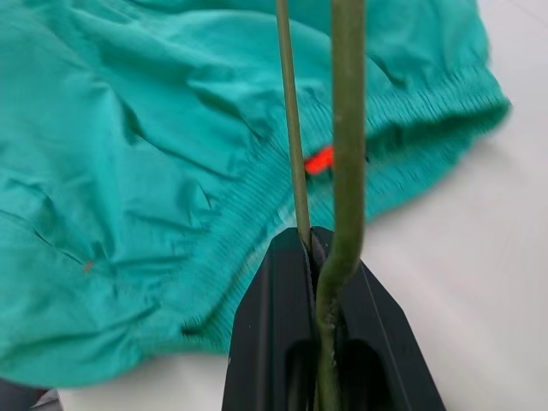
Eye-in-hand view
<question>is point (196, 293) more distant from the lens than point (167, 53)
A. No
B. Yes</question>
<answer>A</answer>
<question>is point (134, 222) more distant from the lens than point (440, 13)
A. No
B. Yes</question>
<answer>A</answer>
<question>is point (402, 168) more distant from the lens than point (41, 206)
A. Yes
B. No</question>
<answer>A</answer>
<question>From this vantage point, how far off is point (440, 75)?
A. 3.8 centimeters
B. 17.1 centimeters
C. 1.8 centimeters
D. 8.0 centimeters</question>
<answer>B</answer>
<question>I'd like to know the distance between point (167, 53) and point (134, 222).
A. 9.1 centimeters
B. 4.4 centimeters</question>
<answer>A</answer>
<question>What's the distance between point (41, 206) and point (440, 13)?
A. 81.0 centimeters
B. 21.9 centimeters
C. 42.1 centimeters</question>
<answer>B</answer>
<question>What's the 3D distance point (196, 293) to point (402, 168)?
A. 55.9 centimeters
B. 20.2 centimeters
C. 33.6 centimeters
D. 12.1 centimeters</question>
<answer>D</answer>
